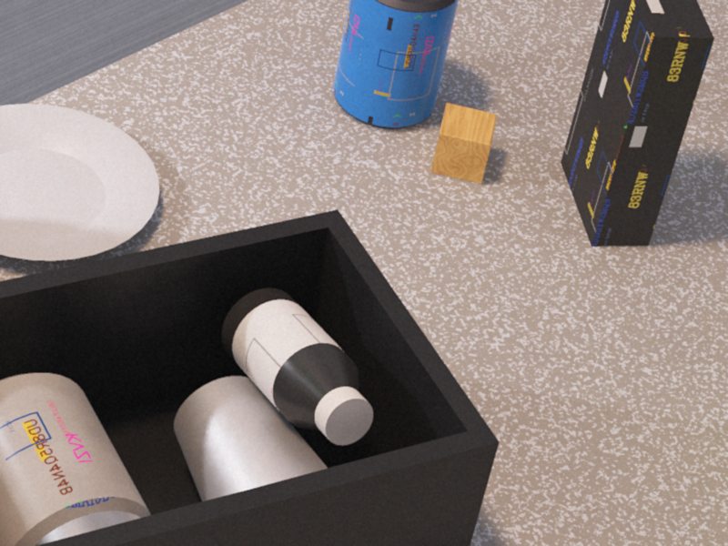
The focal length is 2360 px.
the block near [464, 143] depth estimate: 5.3 feet
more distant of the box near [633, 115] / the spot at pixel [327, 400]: the box near [633, 115]
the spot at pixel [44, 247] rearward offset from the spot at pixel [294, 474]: 0.7 feet
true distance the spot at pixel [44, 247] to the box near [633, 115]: 1.3 feet
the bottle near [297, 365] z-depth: 4.3 feet
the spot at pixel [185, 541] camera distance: 4.0 feet
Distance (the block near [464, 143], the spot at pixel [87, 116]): 0.8 feet
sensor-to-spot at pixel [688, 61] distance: 5.0 feet
